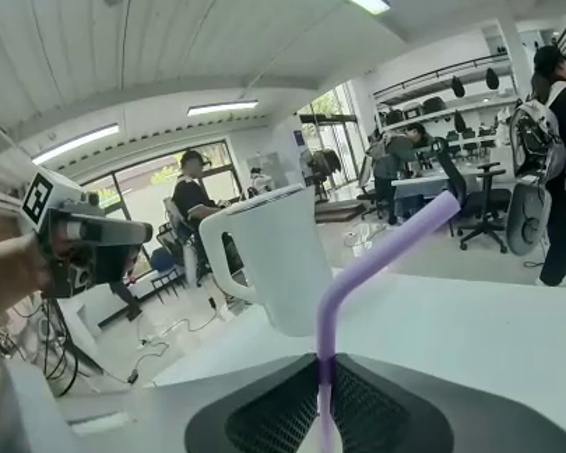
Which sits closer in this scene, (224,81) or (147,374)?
(147,374)

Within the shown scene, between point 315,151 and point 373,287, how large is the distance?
5.303m

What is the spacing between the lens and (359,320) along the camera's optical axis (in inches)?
12.77

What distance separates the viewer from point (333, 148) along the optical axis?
5307mm

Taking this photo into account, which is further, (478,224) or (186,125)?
(186,125)

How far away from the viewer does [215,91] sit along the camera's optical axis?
3000mm

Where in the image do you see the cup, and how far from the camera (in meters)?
(287, 267), 0.322 meters

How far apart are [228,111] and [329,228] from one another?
130.34 inches

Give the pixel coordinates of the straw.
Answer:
[368,260]

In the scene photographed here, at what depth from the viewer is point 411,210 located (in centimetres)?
231.3

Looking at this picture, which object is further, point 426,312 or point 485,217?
point 485,217

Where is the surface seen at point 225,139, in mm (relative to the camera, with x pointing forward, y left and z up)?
(5081, 1414, 2102)

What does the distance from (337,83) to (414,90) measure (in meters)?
1.679

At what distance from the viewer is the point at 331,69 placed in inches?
136.46

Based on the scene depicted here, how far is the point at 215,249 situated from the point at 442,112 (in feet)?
9.962

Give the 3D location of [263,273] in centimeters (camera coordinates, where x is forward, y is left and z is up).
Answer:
(33.6, 3.2, -7.4)

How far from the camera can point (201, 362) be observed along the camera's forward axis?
1.225ft

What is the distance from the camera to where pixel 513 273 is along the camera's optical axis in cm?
97.5

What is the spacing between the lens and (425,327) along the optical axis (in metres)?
0.247
